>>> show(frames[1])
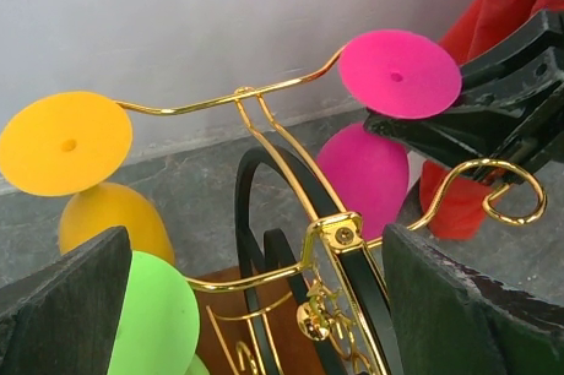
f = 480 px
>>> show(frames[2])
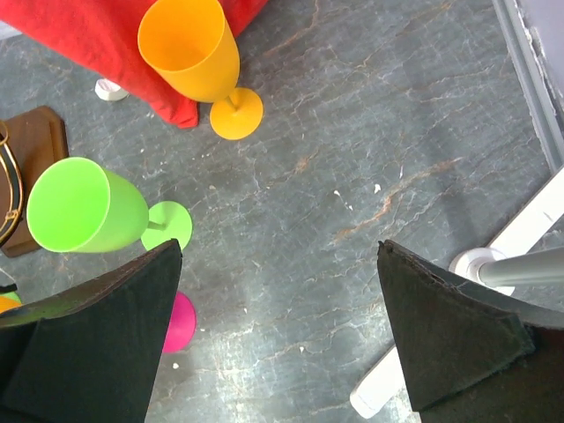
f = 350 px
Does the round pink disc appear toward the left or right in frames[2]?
left
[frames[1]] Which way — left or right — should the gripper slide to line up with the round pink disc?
right
